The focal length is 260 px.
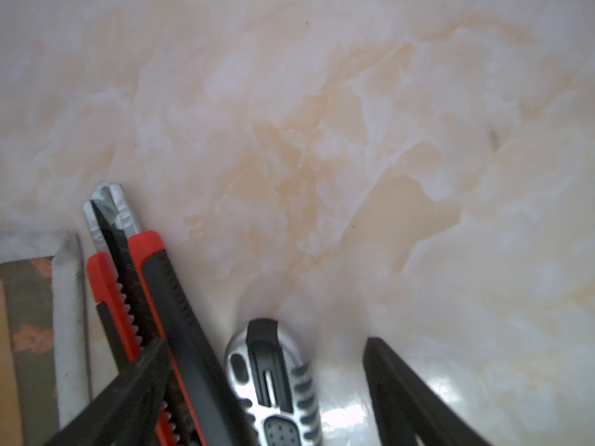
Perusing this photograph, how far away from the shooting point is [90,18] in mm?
92

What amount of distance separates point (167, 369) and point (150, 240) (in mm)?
46

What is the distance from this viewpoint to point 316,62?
9.3 cm

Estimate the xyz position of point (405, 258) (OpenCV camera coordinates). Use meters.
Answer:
(0.039, 0.012, 0.100)

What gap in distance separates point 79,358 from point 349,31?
0.168 meters

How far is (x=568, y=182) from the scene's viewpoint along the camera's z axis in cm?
9.7

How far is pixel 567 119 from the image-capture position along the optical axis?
9.5 centimetres

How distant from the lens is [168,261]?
98mm

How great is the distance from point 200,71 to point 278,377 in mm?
111

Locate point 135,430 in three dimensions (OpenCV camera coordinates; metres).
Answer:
(-0.050, 0.060, 0.076)

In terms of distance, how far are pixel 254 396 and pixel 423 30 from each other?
13.5 centimetres

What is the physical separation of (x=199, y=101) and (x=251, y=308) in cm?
7.9

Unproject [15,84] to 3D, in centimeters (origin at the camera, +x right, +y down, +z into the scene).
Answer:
(-12.3, -5.6, 9.5)

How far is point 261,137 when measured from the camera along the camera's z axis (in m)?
0.096

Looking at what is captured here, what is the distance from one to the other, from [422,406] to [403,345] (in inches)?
1.31

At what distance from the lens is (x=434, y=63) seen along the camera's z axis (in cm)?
9.3

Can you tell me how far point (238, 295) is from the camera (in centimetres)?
10.2

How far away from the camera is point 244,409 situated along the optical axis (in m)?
0.097
